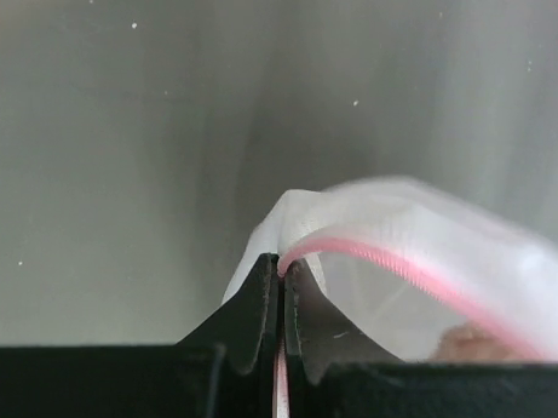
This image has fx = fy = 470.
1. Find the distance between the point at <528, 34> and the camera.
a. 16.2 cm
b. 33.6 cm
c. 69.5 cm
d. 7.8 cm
b. 33.6 cm
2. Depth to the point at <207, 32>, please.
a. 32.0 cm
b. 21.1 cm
b. 21.1 cm
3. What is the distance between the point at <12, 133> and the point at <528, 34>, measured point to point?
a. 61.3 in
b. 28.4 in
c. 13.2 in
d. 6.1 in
c. 13.2 in
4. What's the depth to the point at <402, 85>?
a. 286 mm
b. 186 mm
a. 286 mm
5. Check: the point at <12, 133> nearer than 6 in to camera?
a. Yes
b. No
b. No
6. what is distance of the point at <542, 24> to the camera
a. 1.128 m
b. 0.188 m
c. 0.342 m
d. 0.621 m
c. 0.342 m
